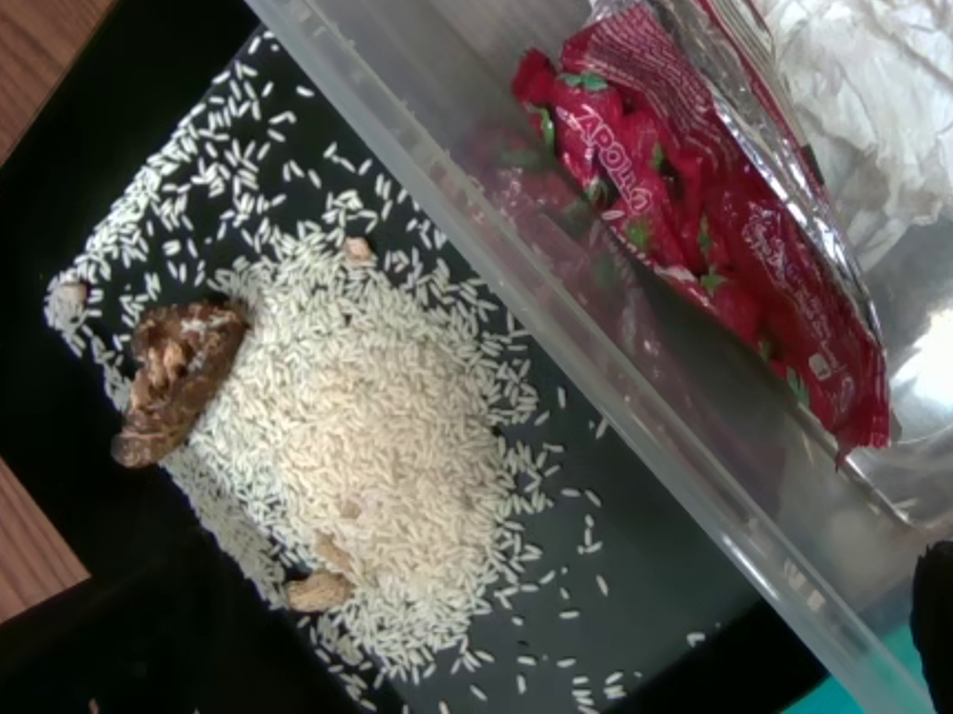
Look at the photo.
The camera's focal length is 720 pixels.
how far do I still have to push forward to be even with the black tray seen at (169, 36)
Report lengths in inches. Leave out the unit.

6.8

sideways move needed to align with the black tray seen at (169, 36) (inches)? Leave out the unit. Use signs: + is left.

+5.1

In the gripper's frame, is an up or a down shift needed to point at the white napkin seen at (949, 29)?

up

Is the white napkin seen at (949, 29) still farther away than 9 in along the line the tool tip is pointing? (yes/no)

No.

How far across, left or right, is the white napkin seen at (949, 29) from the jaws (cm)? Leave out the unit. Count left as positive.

-8.6

